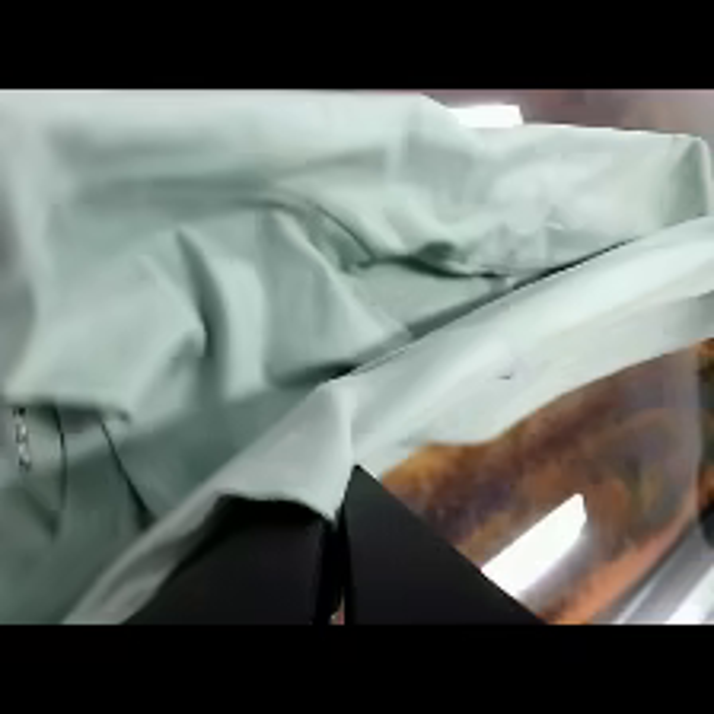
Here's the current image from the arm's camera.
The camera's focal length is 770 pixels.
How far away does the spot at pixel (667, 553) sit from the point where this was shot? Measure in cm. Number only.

62.7

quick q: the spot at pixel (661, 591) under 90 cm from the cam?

Yes.

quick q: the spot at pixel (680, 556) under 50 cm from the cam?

No.

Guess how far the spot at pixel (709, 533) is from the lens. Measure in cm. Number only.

67.4

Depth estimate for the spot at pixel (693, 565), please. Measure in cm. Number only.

65.8

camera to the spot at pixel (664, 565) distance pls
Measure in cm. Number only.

62.5

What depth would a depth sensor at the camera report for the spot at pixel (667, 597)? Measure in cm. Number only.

62.8

